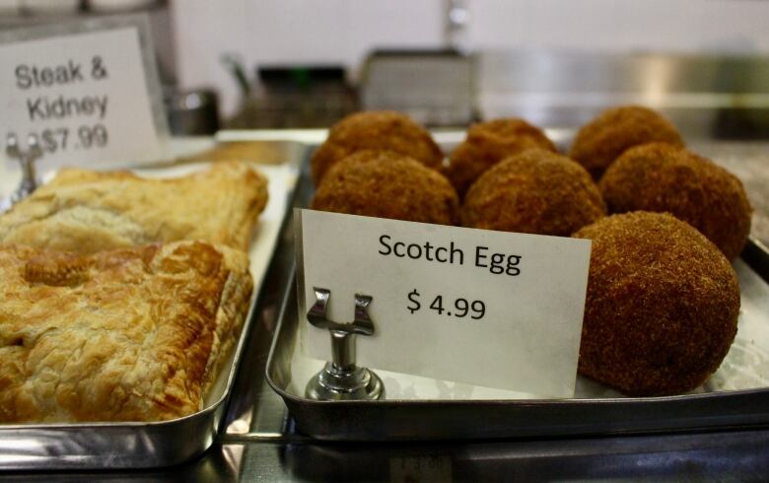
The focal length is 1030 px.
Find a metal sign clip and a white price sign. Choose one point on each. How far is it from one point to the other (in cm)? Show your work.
Metal sign clip: pixel (343, 354), depth ≈ 40.0 cm
White price sign: pixel (450, 299), depth ≈ 39.0 cm
Offset across the image ≈ 4.6 cm
Depth offset = 40.0 − 39.0 = 1.0 cm
Distance = √(offset across the image² + depth offset²) = √(4.6² + 1.0²) = 4.7 cm
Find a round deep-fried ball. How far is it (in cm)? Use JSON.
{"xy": [655, 306], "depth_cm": 40.0}
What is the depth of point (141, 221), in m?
0.507
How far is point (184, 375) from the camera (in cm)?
39.6
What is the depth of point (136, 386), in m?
0.383
